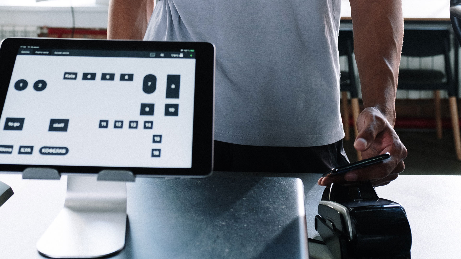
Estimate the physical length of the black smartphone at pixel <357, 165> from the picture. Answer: 4.7 inches.
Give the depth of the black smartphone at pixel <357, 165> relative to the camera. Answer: 39.7 inches.
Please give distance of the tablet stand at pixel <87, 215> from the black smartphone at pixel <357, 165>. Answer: 17.8 inches.
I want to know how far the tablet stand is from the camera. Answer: 37.9 inches.
